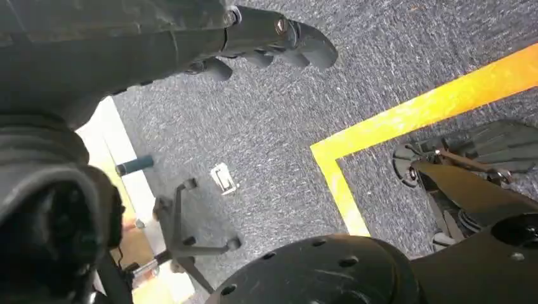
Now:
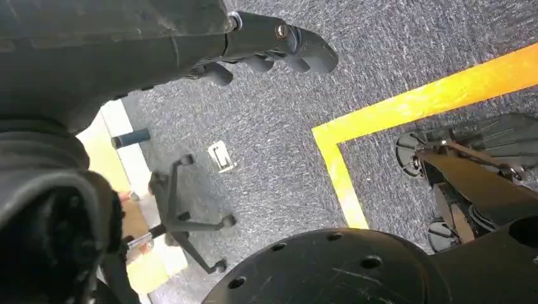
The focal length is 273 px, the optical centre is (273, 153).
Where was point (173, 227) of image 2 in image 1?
[178, 253]
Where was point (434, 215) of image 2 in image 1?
[437, 226]
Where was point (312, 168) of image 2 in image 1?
[313, 185]
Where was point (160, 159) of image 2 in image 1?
[164, 184]
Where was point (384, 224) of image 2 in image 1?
[389, 237]
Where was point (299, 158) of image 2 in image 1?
[299, 175]
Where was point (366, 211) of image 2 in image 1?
[369, 226]
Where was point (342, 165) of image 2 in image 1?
[343, 180]
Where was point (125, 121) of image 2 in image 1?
[129, 149]
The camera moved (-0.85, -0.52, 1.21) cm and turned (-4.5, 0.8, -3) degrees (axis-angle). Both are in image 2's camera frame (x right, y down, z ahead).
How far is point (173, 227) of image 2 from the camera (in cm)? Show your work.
In image 1: (178, 253)
Lens distortion: small
Corrected for the turn = (178, 253) rotated by (4.5, -0.8, 3) degrees = (172, 225)
Parallax in y = 225 - 227 = -2 px, too small to triangulate
Depth by eye ≈ 83.3 cm
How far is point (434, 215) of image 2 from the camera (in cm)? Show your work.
In image 1: (437, 226)
Lens distortion: small
Corrected for the turn = (437, 226) rotated by (4.5, -0.8, 3) degrees = (425, 211)
Parallax in x = 425 - 434 = -9 px, too small to triangulate
Depth by eye ≈ 47.1 cm
